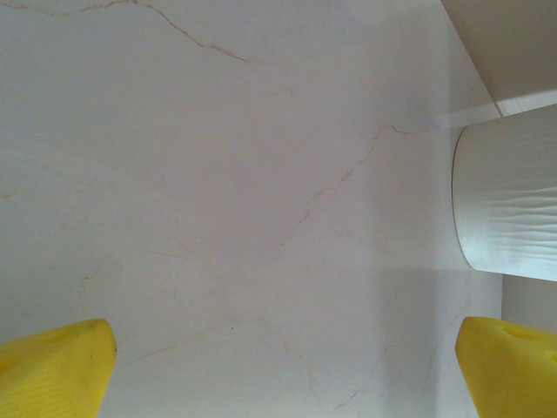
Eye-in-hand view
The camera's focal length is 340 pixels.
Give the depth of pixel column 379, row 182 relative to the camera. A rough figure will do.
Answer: roughly 31 cm
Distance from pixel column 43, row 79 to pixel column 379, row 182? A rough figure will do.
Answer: roughly 26 cm
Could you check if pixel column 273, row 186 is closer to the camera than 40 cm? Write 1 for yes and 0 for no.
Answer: 1
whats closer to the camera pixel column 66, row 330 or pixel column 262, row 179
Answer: pixel column 66, row 330
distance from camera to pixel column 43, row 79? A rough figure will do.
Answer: roughly 13 cm
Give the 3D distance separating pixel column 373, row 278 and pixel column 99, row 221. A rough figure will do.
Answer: roughly 23 cm
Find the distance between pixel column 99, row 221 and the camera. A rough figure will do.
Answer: roughly 15 cm
